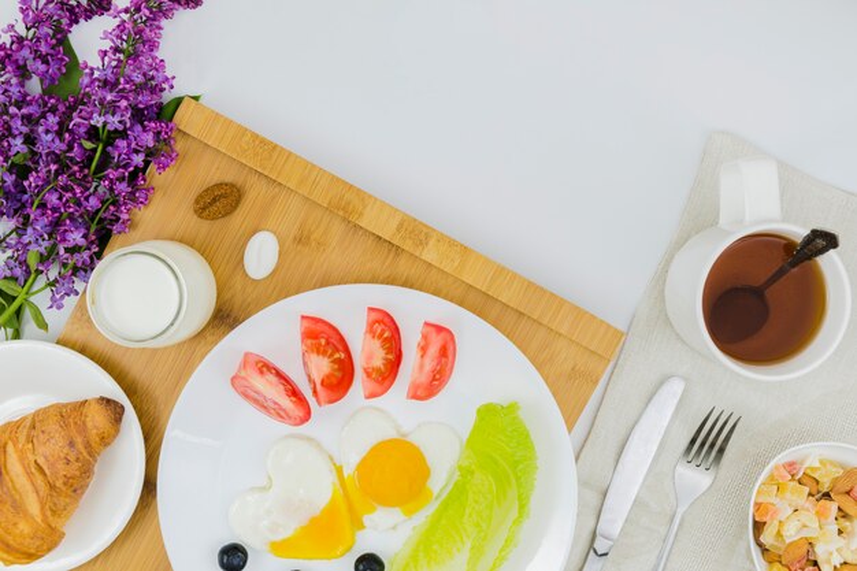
* **est. length of the tomato slice at (379, 352) (cm):** 5.0
* **width of the white ceramic cup at (709, 245) (cm):** 9.7
* **the tomato slice at (379, 352) measured width (cm):** 2.3
* **the glass of milk at (151, 295) width estimate (cm):** 7.1
